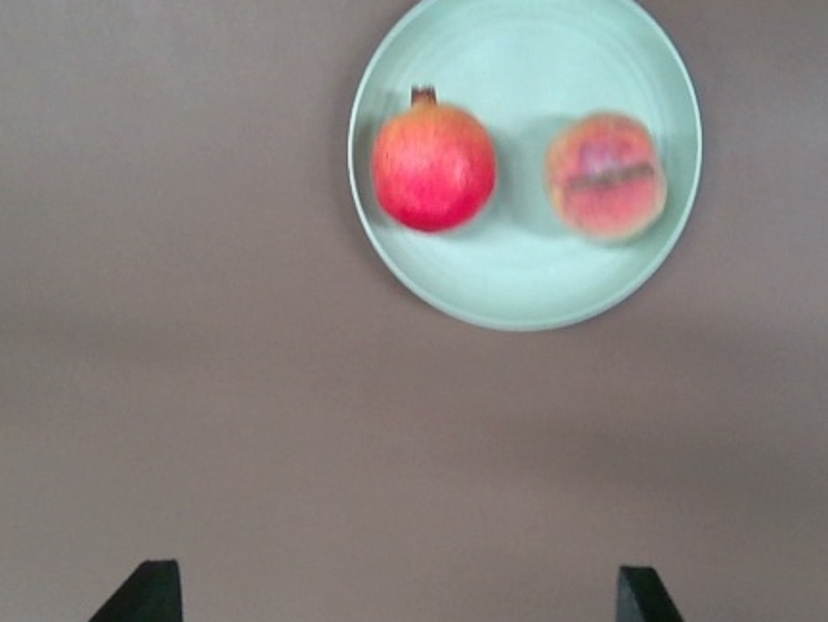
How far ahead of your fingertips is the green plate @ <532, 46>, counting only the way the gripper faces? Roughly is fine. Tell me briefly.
About 337 millimeters, forward only.
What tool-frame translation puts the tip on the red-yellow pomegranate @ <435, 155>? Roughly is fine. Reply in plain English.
2 millimeters to the right, 118 millimeters up and 271 millimeters forward, gripper frame.
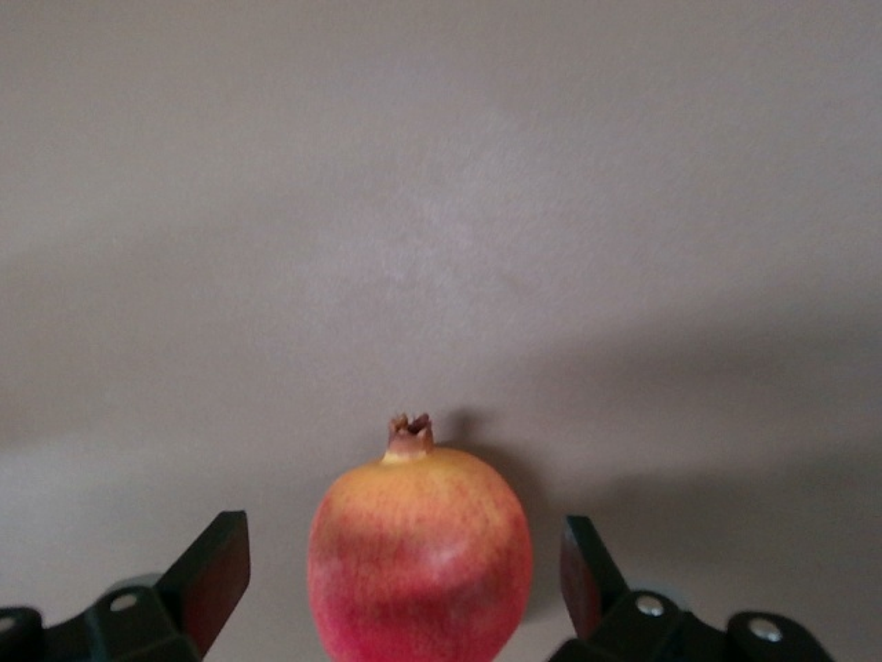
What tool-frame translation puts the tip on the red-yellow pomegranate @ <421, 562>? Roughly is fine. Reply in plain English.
4 millimeters to the right, 1 millimeter down and 18 millimeters back, gripper frame.
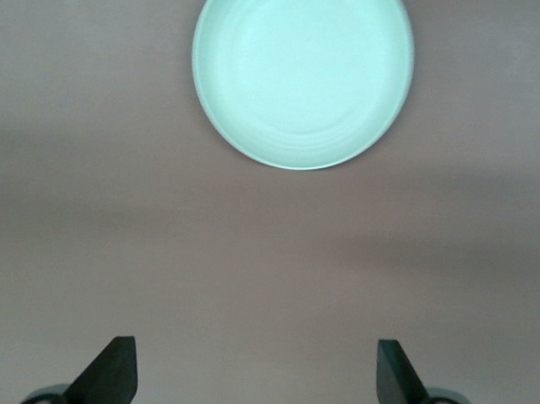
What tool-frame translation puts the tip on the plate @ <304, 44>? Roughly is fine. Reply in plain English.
32 millimeters to the right, 192 millimeters up and 297 millimeters forward, gripper frame.
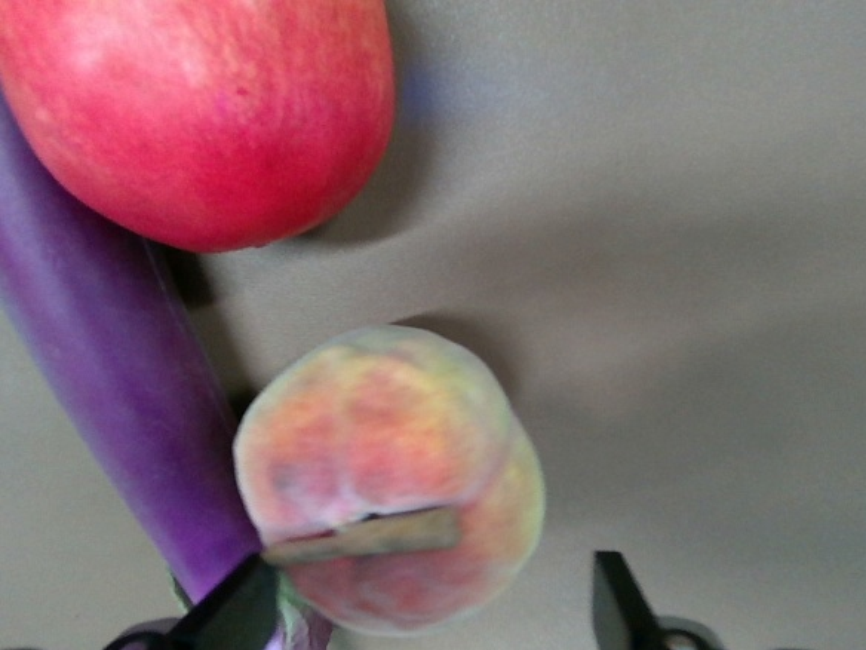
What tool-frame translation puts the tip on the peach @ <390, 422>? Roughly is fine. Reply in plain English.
8 millimeters to the left, 50 millimeters up and 35 millimeters back, gripper frame.
